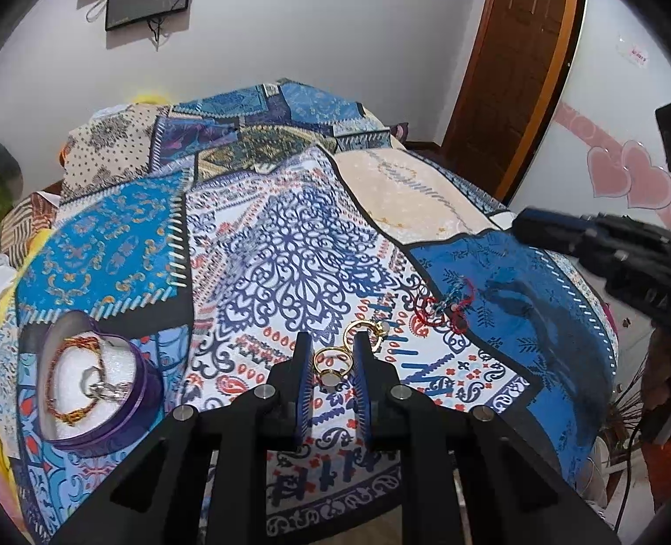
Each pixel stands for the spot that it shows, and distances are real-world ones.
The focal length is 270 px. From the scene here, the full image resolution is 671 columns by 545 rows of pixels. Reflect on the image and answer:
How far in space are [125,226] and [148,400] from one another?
0.605 feet

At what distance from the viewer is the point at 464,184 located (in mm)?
337

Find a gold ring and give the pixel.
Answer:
[331, 363]

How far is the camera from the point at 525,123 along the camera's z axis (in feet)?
3.842

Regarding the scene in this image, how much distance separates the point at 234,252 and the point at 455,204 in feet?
0.785

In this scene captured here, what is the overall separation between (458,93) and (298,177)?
2.152m

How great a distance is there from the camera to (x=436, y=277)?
176 mm

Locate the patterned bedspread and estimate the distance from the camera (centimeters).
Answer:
(289,235), 17.5 centimeters

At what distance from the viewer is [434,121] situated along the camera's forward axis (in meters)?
1.850

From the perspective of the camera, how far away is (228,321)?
0.134 m

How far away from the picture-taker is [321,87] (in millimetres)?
1292

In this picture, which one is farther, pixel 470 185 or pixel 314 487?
pixel 470 185

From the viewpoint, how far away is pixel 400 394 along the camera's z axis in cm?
7.6

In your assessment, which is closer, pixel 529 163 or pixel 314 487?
pixel 314 487

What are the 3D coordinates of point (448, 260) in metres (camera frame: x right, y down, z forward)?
(0.084, -0.009, 0.190)

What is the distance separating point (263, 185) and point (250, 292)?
156mm

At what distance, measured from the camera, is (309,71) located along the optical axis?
118.1cm

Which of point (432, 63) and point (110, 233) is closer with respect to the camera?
point (110, 233)

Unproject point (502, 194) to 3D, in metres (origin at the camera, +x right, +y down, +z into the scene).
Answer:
(0.789, -0.370, 1.059)
